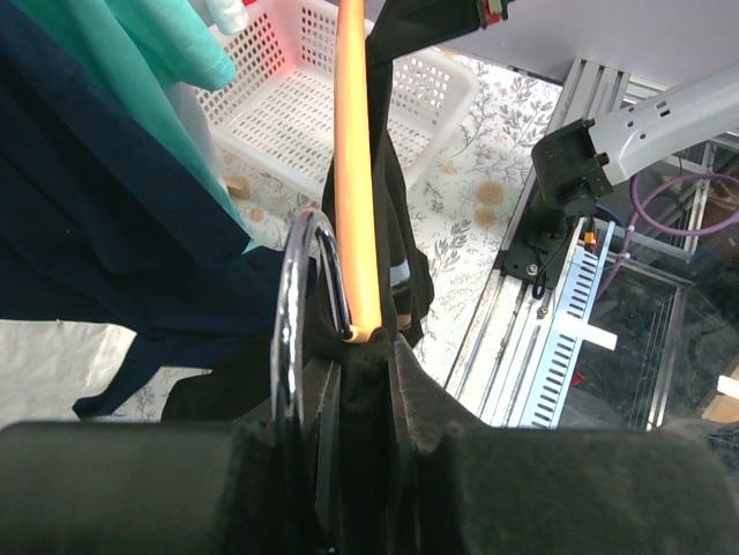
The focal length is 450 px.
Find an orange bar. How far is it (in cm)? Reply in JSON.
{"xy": [352, 167], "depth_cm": 14.0}
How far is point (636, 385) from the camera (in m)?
0.522
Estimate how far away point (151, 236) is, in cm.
39.7
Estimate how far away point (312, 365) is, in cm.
11.0
